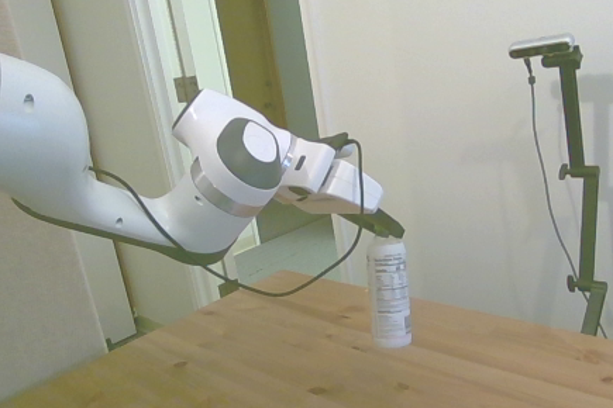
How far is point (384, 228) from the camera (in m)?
0.807
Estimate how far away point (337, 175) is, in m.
0.696
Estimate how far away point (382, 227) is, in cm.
80.5
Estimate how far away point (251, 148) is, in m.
0.621
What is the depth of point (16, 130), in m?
0.436
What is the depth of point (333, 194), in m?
0.691
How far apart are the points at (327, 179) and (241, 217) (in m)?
0.122
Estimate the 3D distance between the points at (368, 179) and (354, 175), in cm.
2.0
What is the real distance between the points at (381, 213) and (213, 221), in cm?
25.9
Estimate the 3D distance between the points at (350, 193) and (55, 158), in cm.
33.2
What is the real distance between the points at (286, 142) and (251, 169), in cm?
11.9
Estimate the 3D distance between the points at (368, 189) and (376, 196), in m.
0.015
